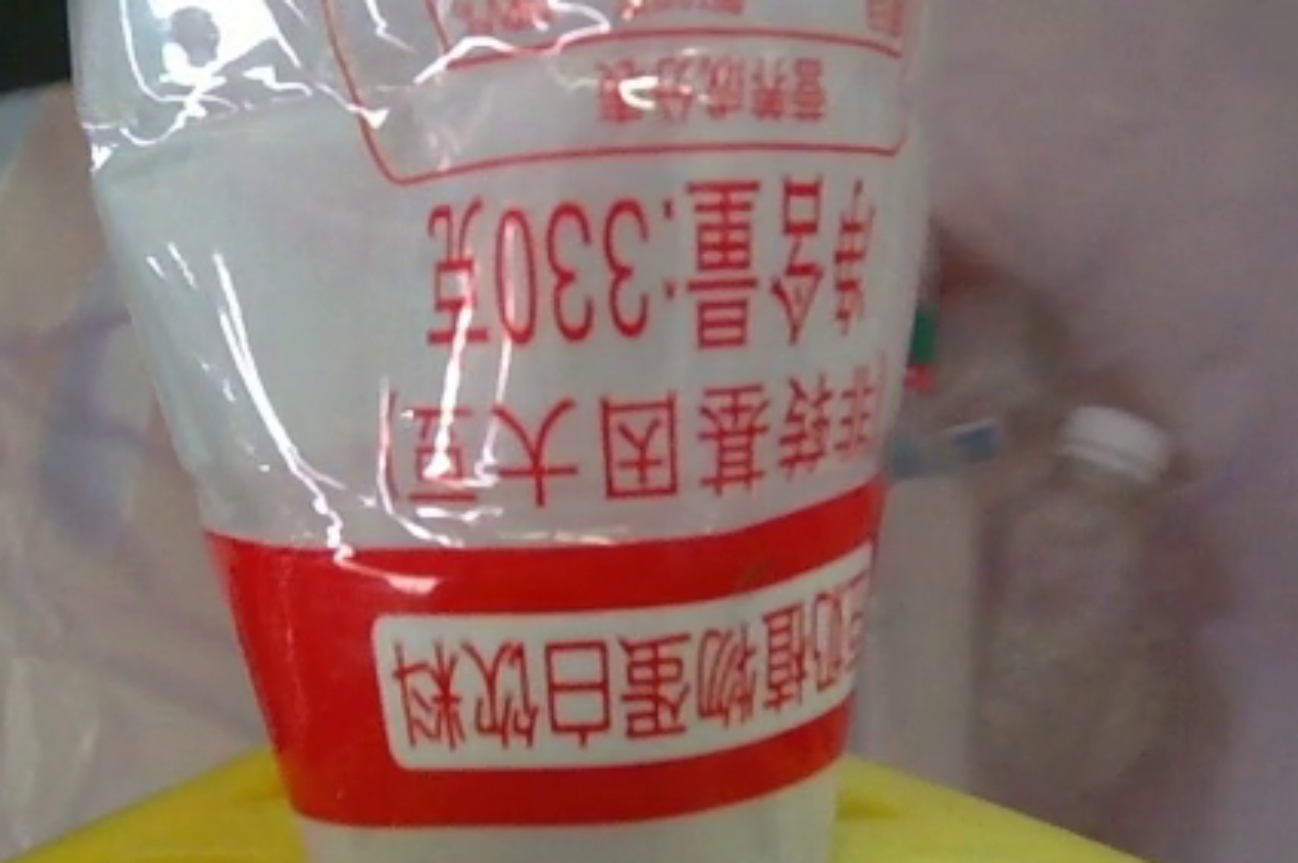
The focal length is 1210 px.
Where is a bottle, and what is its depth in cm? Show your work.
Position in the image: (1072, 699)
Opposite edges: (981, 616), (1159, 619)
Apparent size = sqrt((1159 - 981)^2 + (619 - 616)^2) = 178 px
Real size: about 5.7 cm
Depth = focal length * real size / apparent size = 1210 * 5.7 / 178 = 38.7 cm
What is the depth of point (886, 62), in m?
0.067
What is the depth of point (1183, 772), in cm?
38.5
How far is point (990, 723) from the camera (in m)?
0.409
